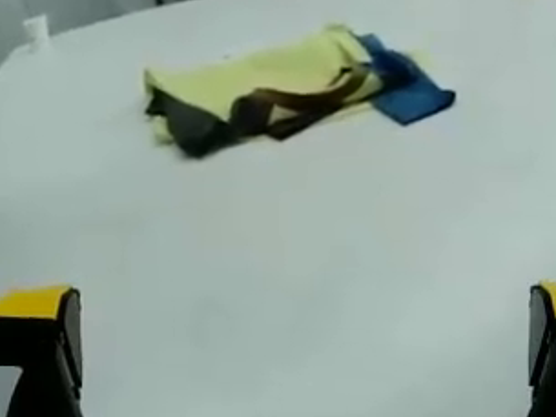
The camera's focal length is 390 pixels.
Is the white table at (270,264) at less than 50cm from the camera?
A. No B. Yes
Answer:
B
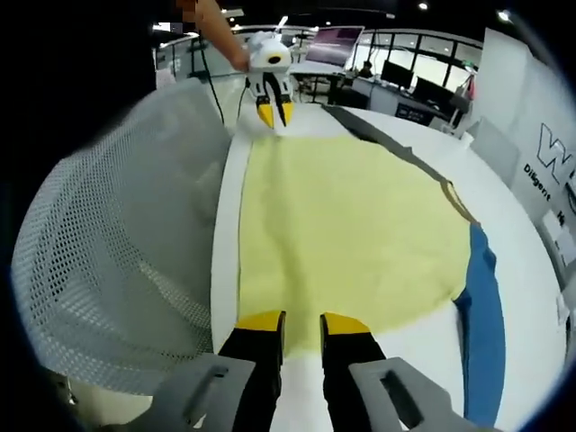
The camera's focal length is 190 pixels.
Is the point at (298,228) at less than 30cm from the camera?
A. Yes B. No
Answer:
A
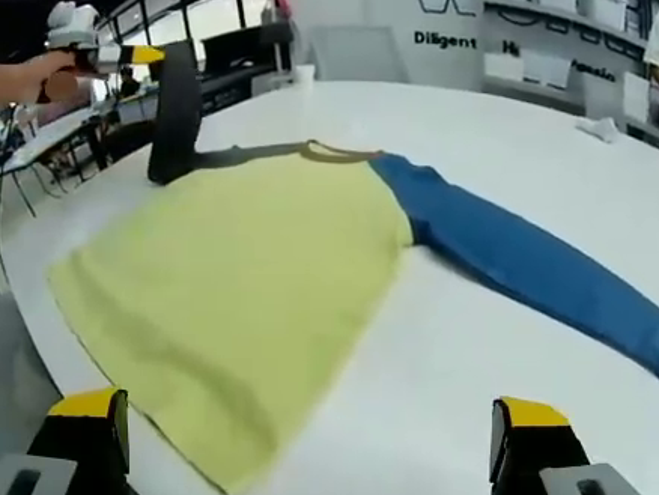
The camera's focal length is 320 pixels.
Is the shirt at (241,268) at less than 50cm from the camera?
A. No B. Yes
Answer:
B
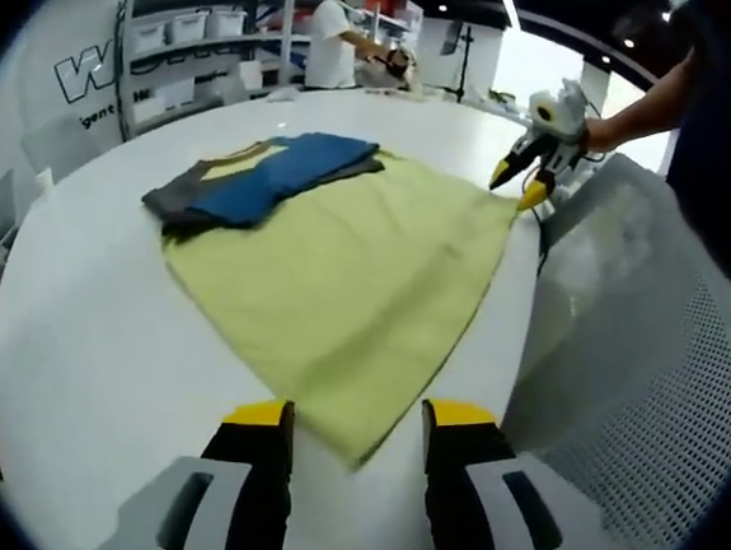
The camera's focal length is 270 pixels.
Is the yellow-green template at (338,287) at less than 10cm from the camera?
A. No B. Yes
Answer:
A
